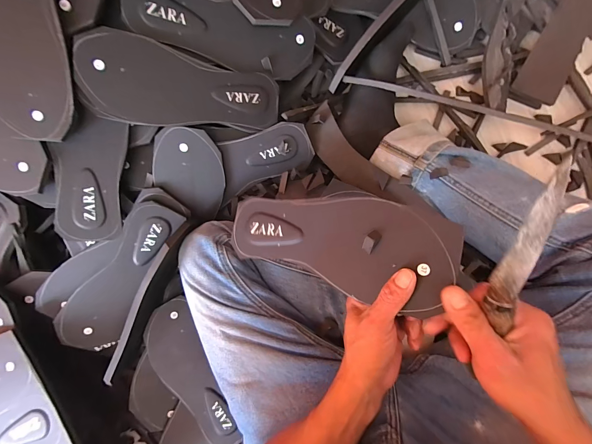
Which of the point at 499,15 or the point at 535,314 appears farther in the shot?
the point at 499,15

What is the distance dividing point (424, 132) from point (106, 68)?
43.6 centimetres

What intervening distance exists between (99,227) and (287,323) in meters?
0.293

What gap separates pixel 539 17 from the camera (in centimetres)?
43.3

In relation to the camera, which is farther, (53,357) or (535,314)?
(53,357)

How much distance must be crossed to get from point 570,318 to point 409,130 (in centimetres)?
29.7

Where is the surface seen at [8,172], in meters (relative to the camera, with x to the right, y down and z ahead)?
(-0.356, -0.061, 0.352)

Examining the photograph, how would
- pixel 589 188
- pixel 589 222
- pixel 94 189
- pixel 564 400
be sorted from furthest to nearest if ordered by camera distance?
pixel 589 188 → pixel 94 189 → pixel 589 222 → pixel 564 400

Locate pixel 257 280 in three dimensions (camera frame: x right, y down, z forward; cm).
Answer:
(-5.2, 8.0, 38.7)

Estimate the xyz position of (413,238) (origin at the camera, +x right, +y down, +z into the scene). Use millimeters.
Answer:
(109, 16, 262)

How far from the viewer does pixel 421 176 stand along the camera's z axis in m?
0.399

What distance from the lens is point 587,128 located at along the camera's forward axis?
0.437 meters

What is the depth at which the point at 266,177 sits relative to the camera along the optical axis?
0.456 meters

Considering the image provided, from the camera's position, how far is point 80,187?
0.375 meters

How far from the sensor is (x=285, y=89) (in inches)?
17.75

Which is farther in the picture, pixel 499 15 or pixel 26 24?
pixel 499 15

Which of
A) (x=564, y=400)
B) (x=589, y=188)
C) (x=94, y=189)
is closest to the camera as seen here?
(x=564, y=400)

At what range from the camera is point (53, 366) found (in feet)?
1.309

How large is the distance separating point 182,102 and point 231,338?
324 mm

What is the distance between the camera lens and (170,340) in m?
0.442

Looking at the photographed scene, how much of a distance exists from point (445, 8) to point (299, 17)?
0.767 feet

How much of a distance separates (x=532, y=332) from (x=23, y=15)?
0.583 metres

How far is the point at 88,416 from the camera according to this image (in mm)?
431
